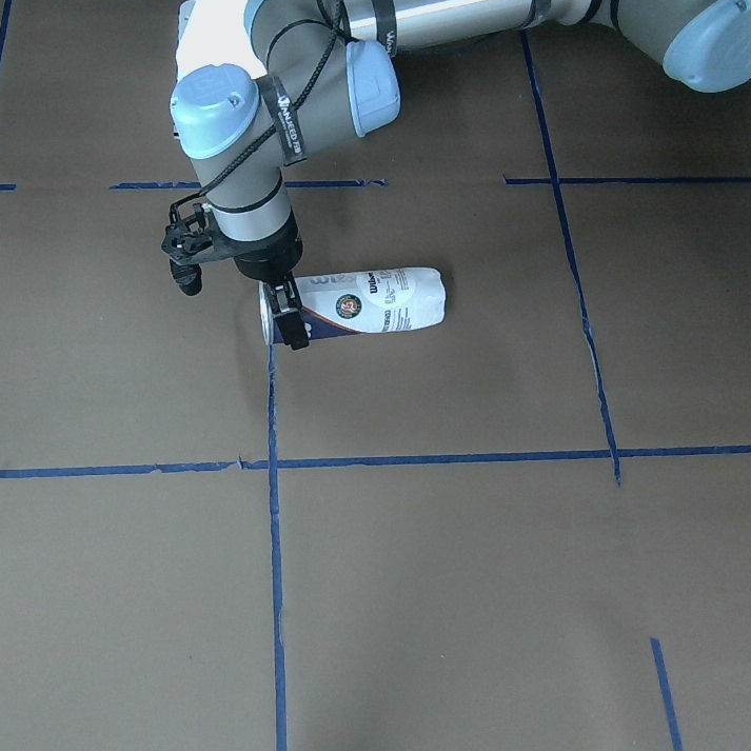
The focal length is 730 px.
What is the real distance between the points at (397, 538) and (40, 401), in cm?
44.2
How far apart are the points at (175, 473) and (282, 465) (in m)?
0.12
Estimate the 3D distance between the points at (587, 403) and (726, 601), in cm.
25.9
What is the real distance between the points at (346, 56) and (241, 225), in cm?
17.7
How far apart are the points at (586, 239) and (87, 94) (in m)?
0.73
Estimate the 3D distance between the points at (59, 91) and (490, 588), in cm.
89.1
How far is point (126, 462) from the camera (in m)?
0.83
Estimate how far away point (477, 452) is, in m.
0.85
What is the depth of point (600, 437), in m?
0.87
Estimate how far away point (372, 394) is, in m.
0.88
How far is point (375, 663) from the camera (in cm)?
75.3
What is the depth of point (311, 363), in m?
0.89
